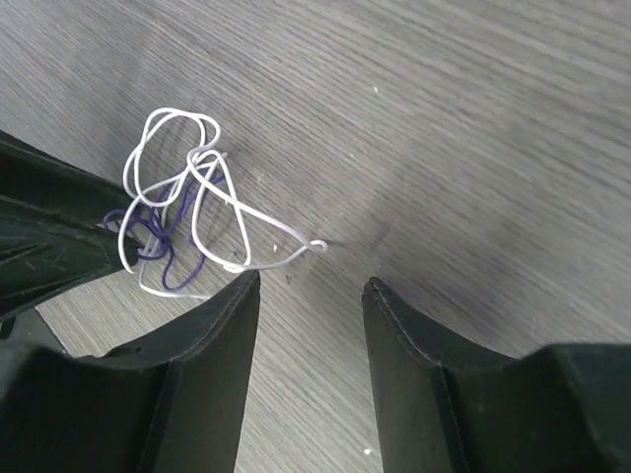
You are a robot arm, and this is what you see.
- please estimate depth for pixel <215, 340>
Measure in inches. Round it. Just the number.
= 3
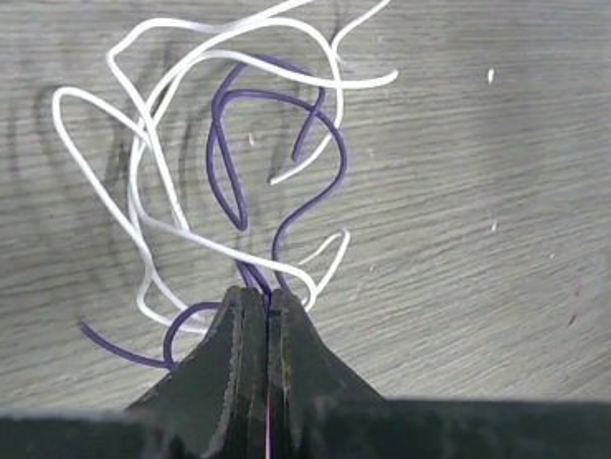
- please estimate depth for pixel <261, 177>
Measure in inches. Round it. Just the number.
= 8
